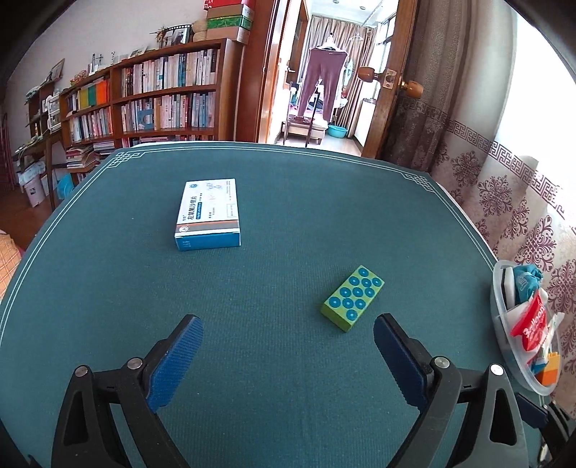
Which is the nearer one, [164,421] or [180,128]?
[164,421]

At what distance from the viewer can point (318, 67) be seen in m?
1.73

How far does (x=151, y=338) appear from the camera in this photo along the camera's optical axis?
0.449 ft

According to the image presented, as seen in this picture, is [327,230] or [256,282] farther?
[327,230]

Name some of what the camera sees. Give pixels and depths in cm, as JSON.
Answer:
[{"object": "green block", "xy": [352, 302], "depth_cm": 17.0}]

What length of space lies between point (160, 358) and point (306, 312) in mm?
125

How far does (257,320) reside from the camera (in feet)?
0.54

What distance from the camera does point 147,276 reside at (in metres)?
0.17

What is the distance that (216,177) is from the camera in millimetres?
300

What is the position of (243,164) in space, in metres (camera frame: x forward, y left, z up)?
(0.337, 0.076, 0.145)

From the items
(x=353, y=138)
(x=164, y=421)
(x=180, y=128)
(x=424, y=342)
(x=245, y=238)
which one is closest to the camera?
(x=164, y=421)

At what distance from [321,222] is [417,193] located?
0.25 meters

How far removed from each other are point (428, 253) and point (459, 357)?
0.14m

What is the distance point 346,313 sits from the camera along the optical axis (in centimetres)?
16.3

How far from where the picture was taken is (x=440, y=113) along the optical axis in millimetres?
547

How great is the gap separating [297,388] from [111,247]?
0.23 m

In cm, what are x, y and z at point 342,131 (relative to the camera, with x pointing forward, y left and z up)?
(332.5, -91.2, 209.0)

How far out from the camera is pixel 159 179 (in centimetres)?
28.2
